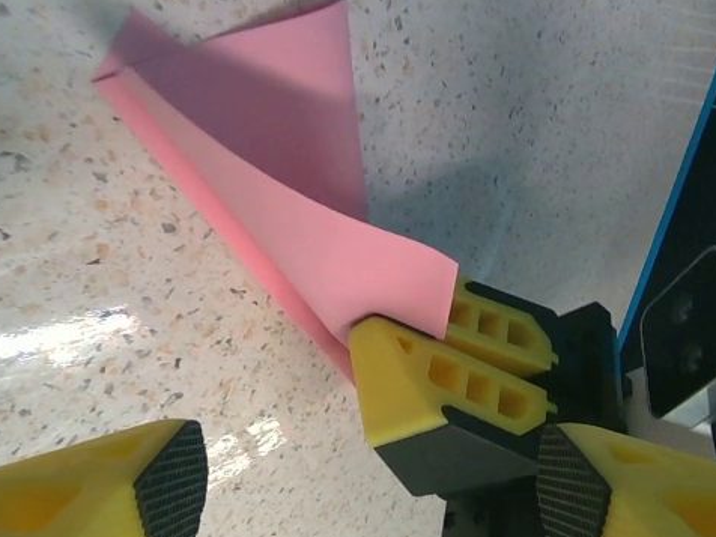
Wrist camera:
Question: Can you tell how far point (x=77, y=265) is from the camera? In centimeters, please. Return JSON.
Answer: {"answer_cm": 13.5}

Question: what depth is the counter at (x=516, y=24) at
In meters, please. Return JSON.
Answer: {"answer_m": 0.239}

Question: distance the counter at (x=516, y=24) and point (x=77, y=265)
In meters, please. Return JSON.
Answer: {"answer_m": 0.196}

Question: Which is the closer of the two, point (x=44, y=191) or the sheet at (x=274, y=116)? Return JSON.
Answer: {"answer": "point (x=44, y=191)"}

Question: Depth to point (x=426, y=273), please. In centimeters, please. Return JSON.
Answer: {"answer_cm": 16.3}

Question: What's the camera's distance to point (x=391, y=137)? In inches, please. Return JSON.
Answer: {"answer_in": 8.1}

